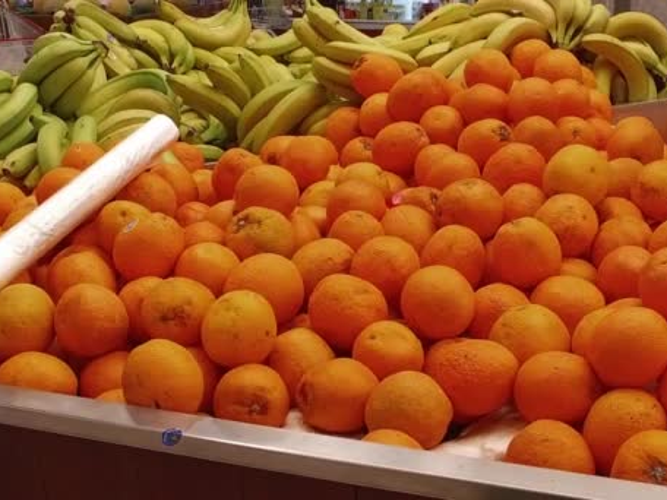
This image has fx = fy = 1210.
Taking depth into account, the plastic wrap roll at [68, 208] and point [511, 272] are 423 millimetres apart.
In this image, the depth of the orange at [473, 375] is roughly 999 millimetres.
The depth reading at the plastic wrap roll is 1164 millimetres.
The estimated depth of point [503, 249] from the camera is 1092 millimetres.
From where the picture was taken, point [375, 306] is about 1068 millimetres away.
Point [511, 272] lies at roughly 1096 millimetres from the camera.
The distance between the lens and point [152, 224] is 1126 millimetres.
